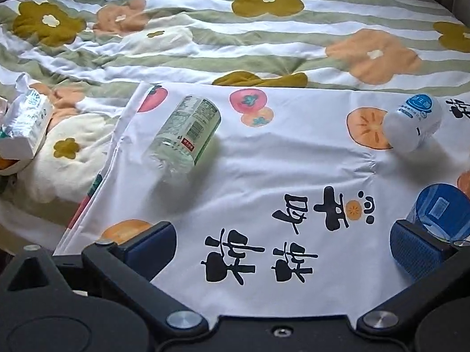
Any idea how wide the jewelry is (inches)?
I don't see any jewelry in this image.
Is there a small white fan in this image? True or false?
False.
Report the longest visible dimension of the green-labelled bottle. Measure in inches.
4.6 inches, roughly.
